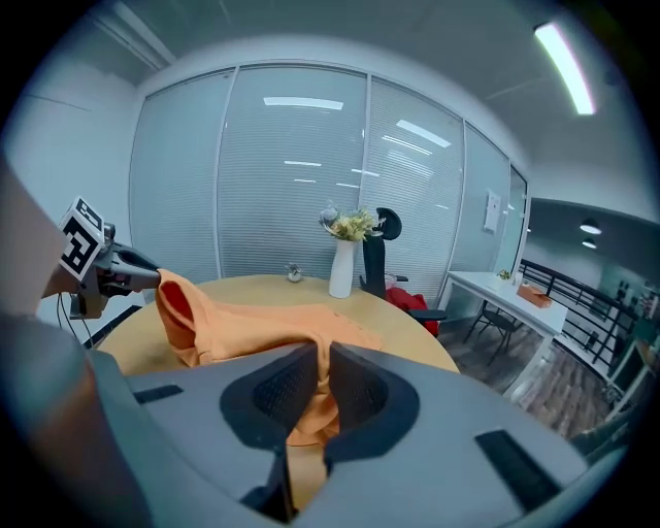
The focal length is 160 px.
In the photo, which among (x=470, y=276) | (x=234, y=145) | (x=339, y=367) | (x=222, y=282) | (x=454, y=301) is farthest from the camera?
(x=454, y=301)

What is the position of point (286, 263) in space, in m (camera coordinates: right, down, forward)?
(-0.315, -0.024, 1.201)

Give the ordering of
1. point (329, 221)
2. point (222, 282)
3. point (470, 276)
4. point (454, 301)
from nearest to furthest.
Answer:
1. point (329, 221)
2. point (222, 282)
3. point (470, 276)
4. point (454, 301)

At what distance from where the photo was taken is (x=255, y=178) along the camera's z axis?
969 mm

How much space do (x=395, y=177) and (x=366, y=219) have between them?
35.33 inches

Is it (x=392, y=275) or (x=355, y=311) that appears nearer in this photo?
(x=355, y=311)

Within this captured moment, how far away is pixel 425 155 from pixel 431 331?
4.659 feet

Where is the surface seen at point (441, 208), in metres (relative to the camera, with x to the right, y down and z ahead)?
(1.090, -0.545, 1.219)

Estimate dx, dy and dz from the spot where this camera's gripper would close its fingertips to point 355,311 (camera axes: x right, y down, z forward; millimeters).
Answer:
(111, 110, 433)

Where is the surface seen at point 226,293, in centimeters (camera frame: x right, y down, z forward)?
(-39.6, 10.7, 55.3)

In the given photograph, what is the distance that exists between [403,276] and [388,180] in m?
0.815

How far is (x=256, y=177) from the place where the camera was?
96.8cm

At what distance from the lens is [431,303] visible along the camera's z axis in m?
1.534

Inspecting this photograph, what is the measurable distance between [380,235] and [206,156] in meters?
1.321

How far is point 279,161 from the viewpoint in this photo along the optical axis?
954mm

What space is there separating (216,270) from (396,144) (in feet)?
5.840

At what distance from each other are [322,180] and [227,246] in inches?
34.52

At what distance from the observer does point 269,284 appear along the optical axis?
2.258 feet

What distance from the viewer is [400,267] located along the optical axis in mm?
1342

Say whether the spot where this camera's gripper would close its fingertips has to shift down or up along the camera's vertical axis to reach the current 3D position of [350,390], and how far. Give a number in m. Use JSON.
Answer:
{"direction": "down", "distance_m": 0.024}

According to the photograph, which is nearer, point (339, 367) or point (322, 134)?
point (339, 367)

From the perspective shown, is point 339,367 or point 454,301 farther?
point 454,301

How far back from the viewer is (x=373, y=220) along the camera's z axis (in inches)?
21.45

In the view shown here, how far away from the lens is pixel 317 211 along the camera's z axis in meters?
1.109

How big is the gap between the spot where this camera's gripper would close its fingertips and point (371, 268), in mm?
680

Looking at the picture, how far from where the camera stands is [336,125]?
2.988ft

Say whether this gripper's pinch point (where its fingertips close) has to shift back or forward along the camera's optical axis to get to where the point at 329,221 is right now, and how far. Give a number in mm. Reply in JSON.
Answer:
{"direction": "forward", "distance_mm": 416}
